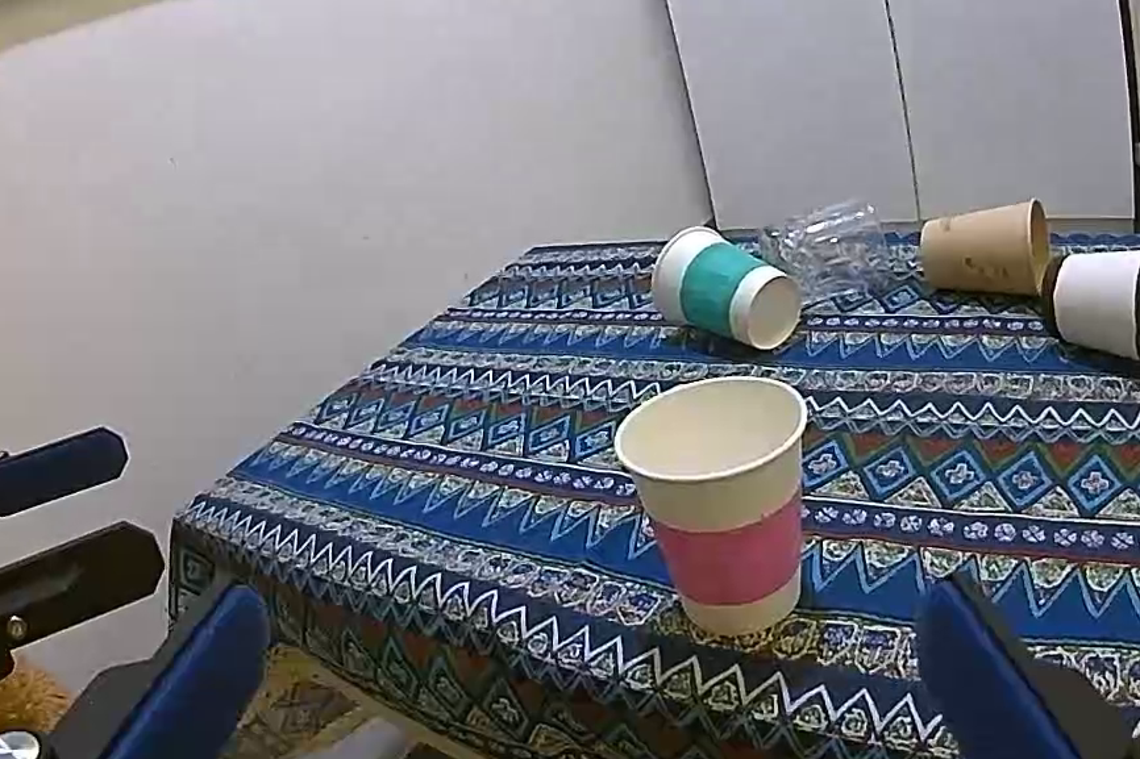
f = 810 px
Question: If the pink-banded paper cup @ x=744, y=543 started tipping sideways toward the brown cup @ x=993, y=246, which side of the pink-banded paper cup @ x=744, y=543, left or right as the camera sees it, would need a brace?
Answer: right

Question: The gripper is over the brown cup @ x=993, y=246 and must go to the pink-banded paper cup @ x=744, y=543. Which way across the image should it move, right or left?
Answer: left

